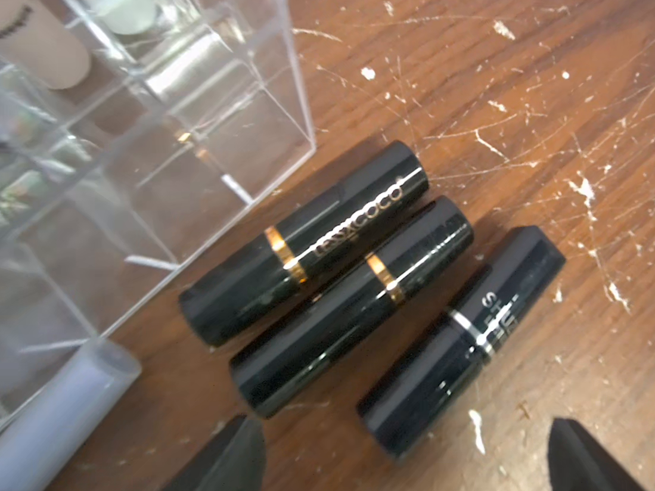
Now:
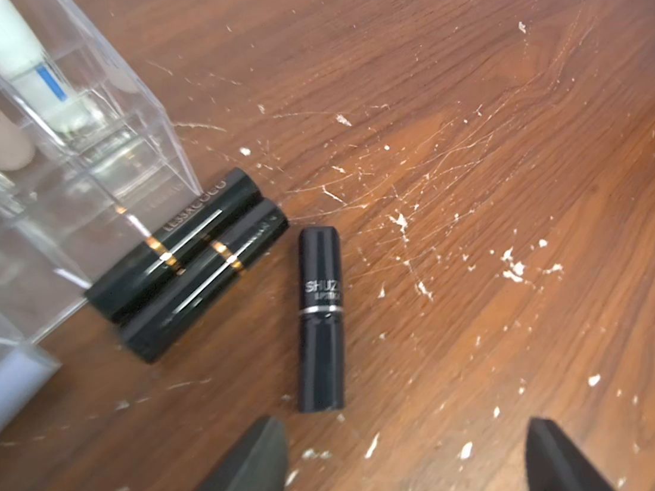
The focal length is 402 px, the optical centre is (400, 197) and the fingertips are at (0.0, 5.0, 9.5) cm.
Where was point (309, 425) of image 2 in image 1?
[461, 477]
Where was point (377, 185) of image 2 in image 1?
[552, 132]
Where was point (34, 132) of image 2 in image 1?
[86, 34]
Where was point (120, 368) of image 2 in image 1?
[216, 378]
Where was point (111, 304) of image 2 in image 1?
[212, 325]
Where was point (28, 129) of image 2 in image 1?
[79, 29]
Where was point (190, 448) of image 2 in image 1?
out of view
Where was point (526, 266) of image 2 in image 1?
out of view
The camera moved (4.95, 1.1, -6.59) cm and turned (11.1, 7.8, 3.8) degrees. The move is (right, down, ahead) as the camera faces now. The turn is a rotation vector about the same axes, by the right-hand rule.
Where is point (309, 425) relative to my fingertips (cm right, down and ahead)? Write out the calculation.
Match in image 1: (461, 477)
Lens distortion: small
With the camera's turn undone = (461, 477) rotated by (-11.1, -7.8, -3.8) degrees = (436, 602)
Parallax in y = 602 - 425 = 177 px
Pixels from centre = 602 - 197 = 405 px
Depth = (focal length × move down - pixels from centre × move ahead) / parallax = (402 × 1.1 - 405 × (-6.59)) / 177 = (442.2 - (-2668.95)) / 177 = 3111.15 / 177 = 17.6 cm
Right of the camera ≈ -4.0 cm
Down from the camera ≈ 9.3 cm
From the fingertips = (right, down, depth) - fingertips = (-4.0, 9.3, 17.6) - (0.0, 5.0, 9.5) = (-4.0, 4.3, 8.1) cm
Between the fingers? no
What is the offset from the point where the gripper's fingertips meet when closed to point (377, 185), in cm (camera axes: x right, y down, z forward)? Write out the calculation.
Match in image 1: (552, 132)
Lens distortion: small
With the camera's turn undone = (552, 132) rotated by (-11.1, -7.8, -3.8) degrees = (489, 204)
Parallax in x = 489 - 377 = 112 px
Pixels from centre = 489 - 400 = 89 px
Depth = (focal length × move right - pixels from centre × move ahead) / parallax = (402 × 4.95 - 89 × (-6.59)) / 112 = (1989.9 - (-586.51)) / 112 = 2576.41 / 112 = 23.0 cm
Right of the camera = (x - centre x) × depth / focal length = (377 - 400) × 23.0 / 402 = -1.3 cm
Down from the camera = (y - centre y) × depth / focal length = (185 - 197) × 23.0 / 402 = -0.7 cm
From the fingertips = (right, down, depth) - fingertips = (-1.3, -0.7, 23.0) - (0.0, 5.0, 9.5) = (-1.3, -5.7, 13.5) cm
Between the fingers? no
